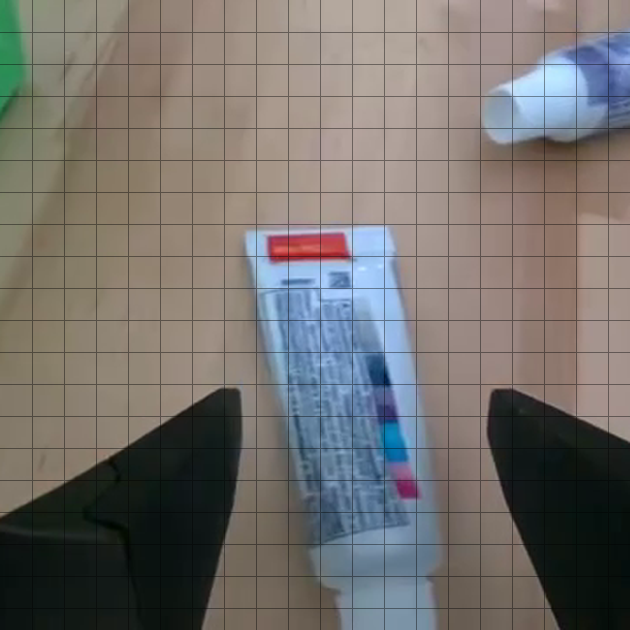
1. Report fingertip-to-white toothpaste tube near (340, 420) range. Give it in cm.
0.9 centimeters
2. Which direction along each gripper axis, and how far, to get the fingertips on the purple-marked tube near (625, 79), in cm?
7.3 centimeters to the right, 6.5 centimeters up, 7.0 centimeters forward
